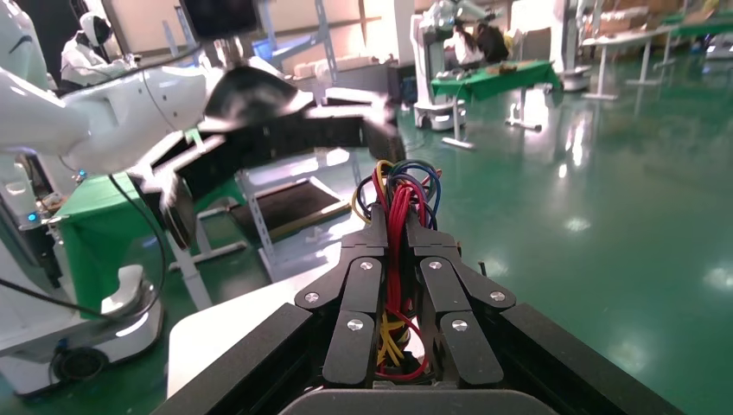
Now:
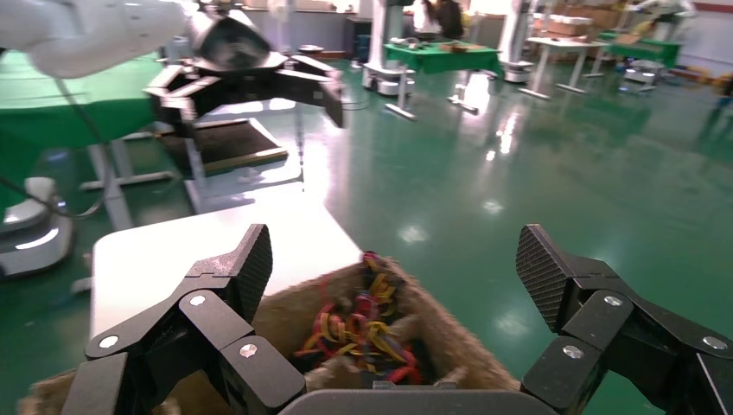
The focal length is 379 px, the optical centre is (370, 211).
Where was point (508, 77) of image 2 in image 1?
[567, 86]
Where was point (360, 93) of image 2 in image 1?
[414, 134]
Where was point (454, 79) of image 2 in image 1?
[508, 100]
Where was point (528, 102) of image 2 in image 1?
[595, 107]
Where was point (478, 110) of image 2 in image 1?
[540, 126]
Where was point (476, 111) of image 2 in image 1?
[538, 128]
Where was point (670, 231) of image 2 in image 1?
out of view
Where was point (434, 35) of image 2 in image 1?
[478, 62]
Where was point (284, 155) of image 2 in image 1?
[348, 208]
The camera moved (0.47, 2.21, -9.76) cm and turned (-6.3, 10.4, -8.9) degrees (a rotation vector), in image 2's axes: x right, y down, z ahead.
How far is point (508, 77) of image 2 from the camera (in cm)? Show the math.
Match in image 1: (567, 86)
Lens distortion: small
Without the rotation = (567, 86) rotated by (6.3, -10.4, 8.9) degrees = (511, 76)
Parallax in x = 511 - 508 = 3 px, too small to triangulate
Estimated depth ≈ 602.9 cm
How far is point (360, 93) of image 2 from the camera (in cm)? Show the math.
Match in image 1: (414, 134)
Lens distortion: small
Without the rotation = (414, 134) rotated by (6.3, -10.4, 8.9) degrees = (360, 93)
Parallax in x = 360 - 360 = 0 px, too small to triangulate
Estimated depth ≈ 477.1 cm
